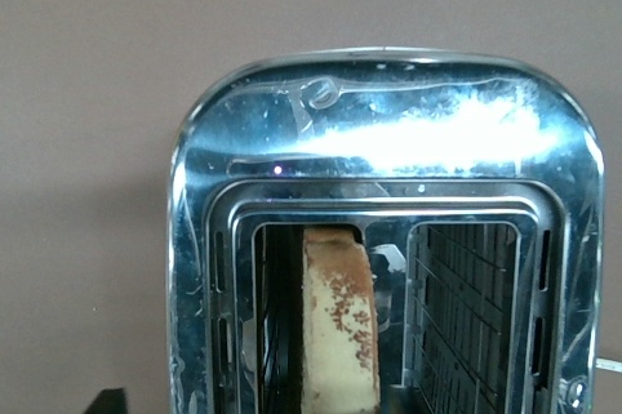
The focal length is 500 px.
| left or right from the jaws to the toaster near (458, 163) | Right |
| forward fingertip travel left to the toaster | 0.5 centimetres |
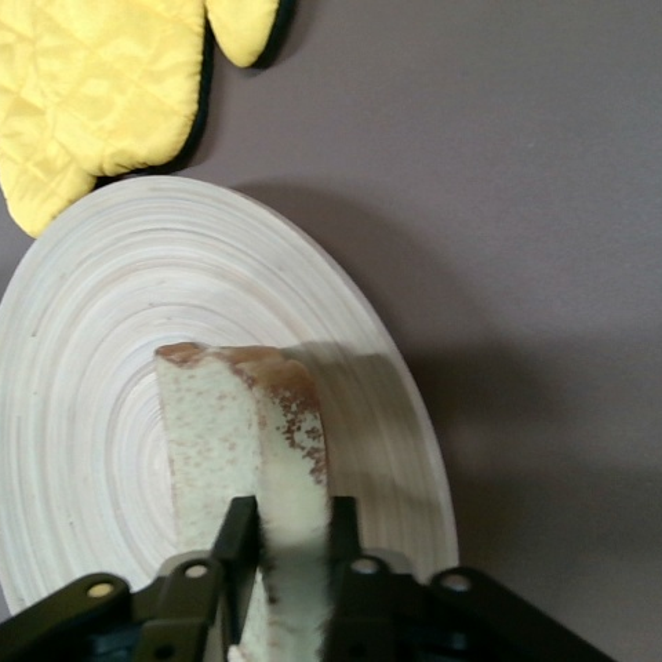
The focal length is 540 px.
| left or right from the jaws to the plate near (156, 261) | Left |
| forward fingertip travel left to the plate | 10.3 centimetres |
